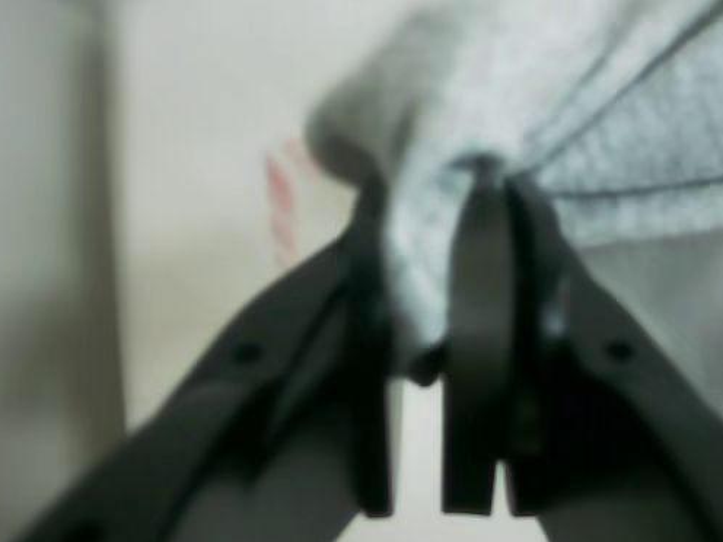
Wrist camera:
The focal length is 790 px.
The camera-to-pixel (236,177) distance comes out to 54.4 cm.
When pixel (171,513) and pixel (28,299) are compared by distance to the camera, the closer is pixel (171,513).
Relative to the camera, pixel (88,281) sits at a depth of 62.6 cm.
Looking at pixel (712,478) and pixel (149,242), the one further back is pixel (149,242).
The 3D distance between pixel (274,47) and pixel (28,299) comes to 25.2 cm.
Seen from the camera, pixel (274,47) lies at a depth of 55.0 cm.
